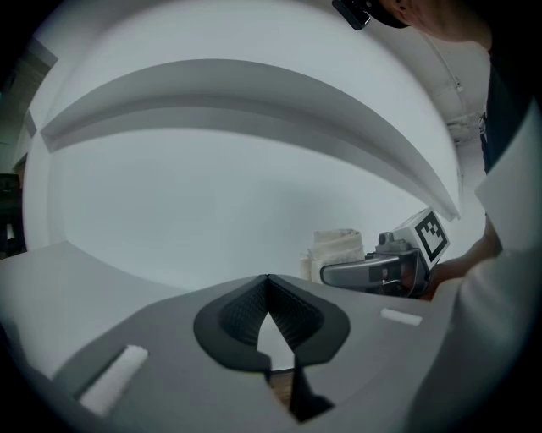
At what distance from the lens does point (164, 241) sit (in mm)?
376

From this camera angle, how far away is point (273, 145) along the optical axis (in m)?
0.400

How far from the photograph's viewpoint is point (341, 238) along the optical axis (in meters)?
0.159

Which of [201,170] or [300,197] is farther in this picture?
[300,197]

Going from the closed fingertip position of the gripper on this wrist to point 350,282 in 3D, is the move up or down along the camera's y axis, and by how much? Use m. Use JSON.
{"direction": "down", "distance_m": 0.031}

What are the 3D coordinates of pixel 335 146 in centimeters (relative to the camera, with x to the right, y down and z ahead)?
(27.2, -27.2, 44.1)

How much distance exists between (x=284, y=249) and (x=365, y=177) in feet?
1.589

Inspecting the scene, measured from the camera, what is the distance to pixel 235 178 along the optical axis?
0.393m

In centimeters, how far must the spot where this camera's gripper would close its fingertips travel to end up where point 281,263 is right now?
36.4

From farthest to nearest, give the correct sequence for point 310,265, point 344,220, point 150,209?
point 344,220 → point 150,209 → point 310,265

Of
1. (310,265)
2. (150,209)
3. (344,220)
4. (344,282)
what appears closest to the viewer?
(344,282)

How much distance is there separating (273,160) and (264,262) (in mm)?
356

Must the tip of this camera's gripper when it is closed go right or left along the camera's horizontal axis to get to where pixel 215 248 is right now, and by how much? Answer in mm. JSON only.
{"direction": "left", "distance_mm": 183}

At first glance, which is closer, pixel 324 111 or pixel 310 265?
pixel 310 265

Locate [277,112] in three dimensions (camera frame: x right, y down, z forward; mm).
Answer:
(35, -371, 389)

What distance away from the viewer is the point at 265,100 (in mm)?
368

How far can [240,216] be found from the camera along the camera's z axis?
41.0 cm

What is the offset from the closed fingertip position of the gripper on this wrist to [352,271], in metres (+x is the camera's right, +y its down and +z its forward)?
(0.096, 0.017, 0.022)

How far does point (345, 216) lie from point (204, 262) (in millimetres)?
568

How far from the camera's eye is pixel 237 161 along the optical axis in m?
0.387

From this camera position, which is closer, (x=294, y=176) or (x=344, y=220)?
(x=294, y=176)

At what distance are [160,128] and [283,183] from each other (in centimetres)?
48.8

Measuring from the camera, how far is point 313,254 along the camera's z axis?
17.3 centimetres

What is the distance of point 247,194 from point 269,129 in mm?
237

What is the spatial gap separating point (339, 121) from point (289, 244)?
0.527 meters

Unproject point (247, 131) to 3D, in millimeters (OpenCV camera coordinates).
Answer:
(-66, -278, 381)

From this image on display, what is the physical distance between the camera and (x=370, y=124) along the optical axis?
1.174 ft
